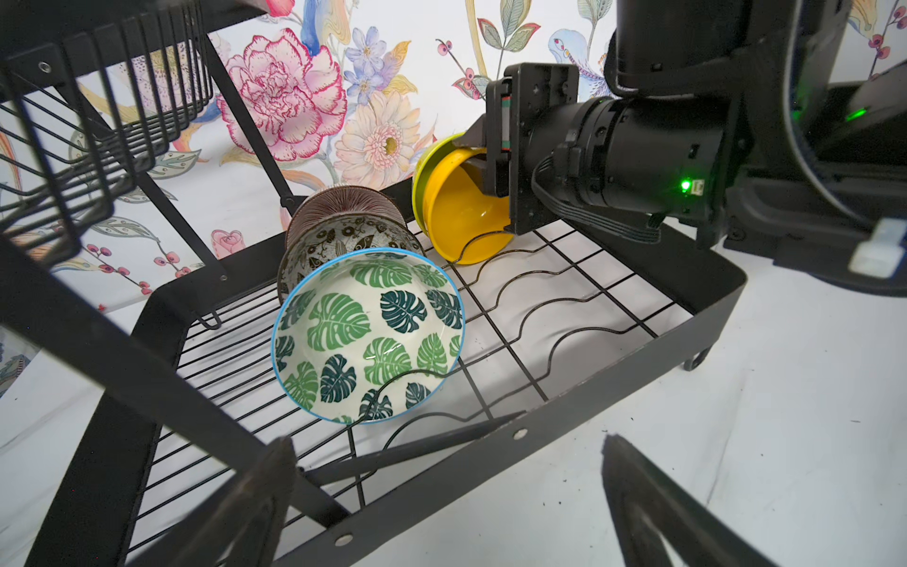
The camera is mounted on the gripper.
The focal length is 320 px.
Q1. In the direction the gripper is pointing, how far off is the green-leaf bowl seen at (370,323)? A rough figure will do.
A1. Approx. 6 in.

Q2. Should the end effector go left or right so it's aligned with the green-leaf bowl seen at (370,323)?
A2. Left.

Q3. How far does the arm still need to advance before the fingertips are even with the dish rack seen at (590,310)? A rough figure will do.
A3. Approx. 6 in.

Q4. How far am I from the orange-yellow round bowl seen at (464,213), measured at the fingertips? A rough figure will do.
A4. Approx. 10 in.

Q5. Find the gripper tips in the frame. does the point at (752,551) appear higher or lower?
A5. Lower.

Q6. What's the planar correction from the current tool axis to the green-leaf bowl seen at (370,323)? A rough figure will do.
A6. Left by 2 in, down by 2 in.

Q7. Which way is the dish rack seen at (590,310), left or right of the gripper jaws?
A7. Right.

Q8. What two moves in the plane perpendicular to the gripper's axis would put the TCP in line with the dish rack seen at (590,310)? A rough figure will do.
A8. Right by 4 in, down by 2 in.

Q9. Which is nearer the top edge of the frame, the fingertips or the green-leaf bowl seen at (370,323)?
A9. The green-leaf bowl seen at (370,323).

